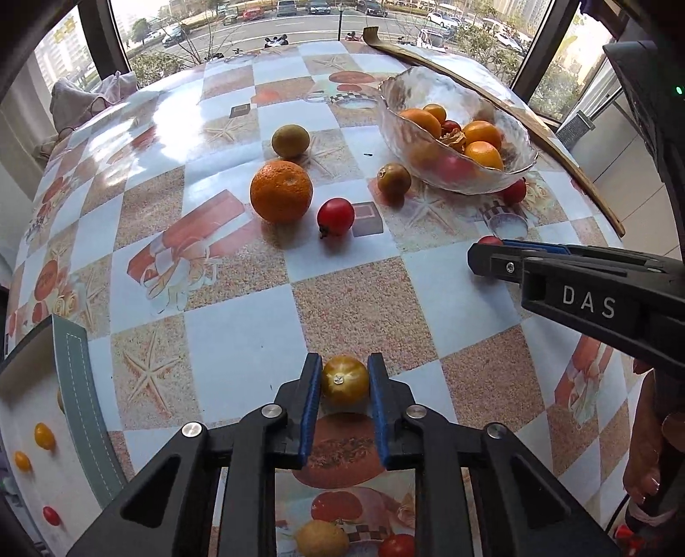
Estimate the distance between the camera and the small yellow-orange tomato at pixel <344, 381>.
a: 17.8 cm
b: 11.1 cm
b
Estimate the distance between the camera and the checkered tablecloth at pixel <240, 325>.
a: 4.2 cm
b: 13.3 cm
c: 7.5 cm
b
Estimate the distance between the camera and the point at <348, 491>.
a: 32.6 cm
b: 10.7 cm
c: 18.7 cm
b
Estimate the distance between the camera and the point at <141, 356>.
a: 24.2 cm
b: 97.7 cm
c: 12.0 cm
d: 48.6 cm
c
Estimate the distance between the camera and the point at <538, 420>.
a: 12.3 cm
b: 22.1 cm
a
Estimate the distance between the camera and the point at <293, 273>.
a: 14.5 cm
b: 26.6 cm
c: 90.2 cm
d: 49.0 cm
a
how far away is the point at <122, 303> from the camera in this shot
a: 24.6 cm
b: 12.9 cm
b
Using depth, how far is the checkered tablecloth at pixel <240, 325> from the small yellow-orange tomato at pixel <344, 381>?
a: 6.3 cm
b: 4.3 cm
a
